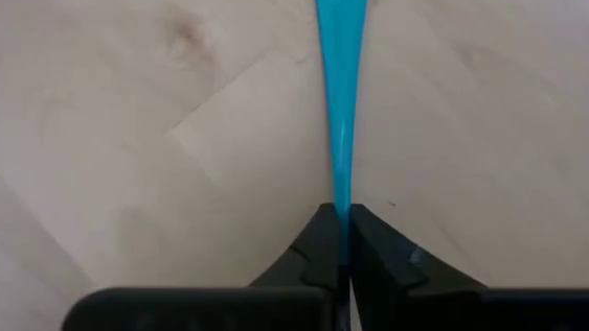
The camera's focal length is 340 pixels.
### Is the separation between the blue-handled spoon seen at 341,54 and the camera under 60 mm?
No.

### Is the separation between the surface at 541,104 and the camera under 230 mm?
Yes.

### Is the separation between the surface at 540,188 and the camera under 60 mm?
No.

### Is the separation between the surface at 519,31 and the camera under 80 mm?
No.

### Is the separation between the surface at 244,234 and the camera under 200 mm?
Yes.

